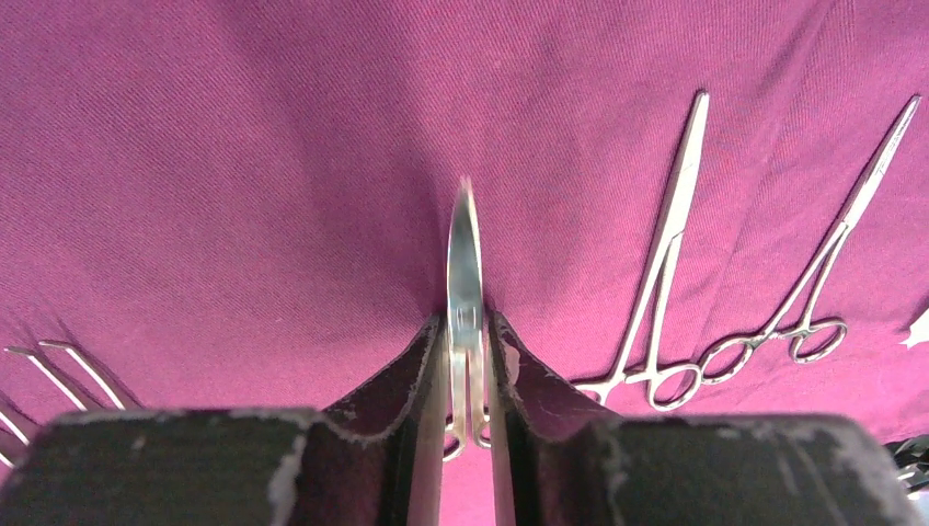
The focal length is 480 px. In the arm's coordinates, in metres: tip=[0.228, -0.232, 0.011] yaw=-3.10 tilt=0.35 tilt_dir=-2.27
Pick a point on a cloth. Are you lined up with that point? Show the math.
Cloth: pixel (243, 141)
Going straight down, the gripper lands at: (465, 323)
Error right in the image ~ -0.048 m
Error up in the image ~ 0.065 m
Image right, in the arm's axes = (cos(yaw), sin(yaw)) = (cos(-3.10), sin(-3.10)) = (-0.999, -0.042)
Image up, in the arm's axes = (-sin(yaw), cos(yaw)) = (0.042, -0.999)
Move = error right * image right + error up * image up = -0.048 * (-0.999, -0.042) + 0.065 * (0.042, -0.999) = (0.051, -0.063) m
Target = tip + move = (0.228, -0.232) + (0.051, -0.063) = (0.279, -0.295) m
Length of the move = sqrt(0.051**2 + (-0.063)**2) = 0.081 m
Lined up (within 0.02 m)? 0.081 >= 0.02, so no
